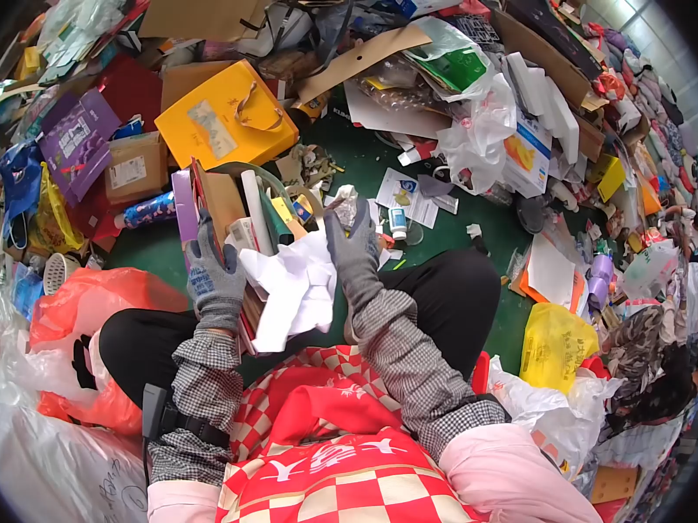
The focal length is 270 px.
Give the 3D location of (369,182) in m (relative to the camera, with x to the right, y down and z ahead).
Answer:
(0.067, -0.259, 0.856)

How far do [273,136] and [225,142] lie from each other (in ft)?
0.467

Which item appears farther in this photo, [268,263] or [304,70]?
[304,70]

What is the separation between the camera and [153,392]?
22.1 cm

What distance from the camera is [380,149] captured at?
0.881 metres

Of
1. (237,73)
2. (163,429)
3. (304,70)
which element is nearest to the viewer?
(163,429)

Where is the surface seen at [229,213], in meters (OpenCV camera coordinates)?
(-0.223, -0.090, 0.462)

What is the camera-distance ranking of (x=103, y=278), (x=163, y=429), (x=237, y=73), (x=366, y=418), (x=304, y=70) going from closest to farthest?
(x=163, y=429)
(x=366, y=418)
(x=103, y=278)
(x=237, y=73)
(x=304, y=70)

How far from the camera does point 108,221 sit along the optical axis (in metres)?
0.611

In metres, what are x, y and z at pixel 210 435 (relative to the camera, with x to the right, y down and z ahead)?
(-0.164, 0.208, 0.238)

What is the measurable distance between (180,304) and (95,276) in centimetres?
21.7

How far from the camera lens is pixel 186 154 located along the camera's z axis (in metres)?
0.616

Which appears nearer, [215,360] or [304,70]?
[215,360]

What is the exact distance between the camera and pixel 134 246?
0.703 meters

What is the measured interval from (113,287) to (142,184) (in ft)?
1.439

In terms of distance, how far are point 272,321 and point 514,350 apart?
3.101 feet

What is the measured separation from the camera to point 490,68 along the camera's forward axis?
59.0cm

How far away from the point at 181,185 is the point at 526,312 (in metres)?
1.163

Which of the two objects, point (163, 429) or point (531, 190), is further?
point (531, 190)

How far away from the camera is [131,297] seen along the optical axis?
0.388 metres

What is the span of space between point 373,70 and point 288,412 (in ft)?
2.976

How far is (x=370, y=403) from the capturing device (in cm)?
33.4

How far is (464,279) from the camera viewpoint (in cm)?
36.8
